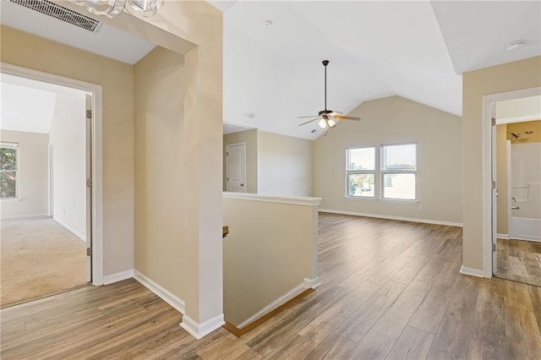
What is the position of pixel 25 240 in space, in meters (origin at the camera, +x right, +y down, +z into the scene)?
(-4.60, 1.14, 4.53)

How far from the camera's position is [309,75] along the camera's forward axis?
5.21 meters

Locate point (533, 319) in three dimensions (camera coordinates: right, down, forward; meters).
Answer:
(2.20, 1.16, 2.01)

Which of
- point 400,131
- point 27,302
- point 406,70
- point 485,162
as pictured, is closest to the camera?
point 27,302

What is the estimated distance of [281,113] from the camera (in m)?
6.34

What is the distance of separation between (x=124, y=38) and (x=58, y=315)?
2589 mm

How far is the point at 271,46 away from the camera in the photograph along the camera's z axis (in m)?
4.05

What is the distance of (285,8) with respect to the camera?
9.66 feet

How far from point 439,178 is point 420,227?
139 cm

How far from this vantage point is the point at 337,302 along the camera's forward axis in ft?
7.61

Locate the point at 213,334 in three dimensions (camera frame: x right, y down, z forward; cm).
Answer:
(-43, 116, 181)

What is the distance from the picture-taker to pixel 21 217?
22.8 feet

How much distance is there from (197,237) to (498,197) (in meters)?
5.57

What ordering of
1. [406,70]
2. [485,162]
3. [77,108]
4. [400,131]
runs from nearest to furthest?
[485,162], [406,70], [77,108], [400,131]

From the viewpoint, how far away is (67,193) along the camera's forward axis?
18.0 feet

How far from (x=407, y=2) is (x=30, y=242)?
6.53 metres

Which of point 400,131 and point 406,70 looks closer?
point 406,70

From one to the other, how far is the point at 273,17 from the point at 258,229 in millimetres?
2897

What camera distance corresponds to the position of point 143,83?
8.86ft

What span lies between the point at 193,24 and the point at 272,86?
3679 mm

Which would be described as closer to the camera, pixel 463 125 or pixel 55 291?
pixel 55 291

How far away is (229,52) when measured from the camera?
4.02 m

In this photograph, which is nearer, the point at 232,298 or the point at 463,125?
the point at 463,125
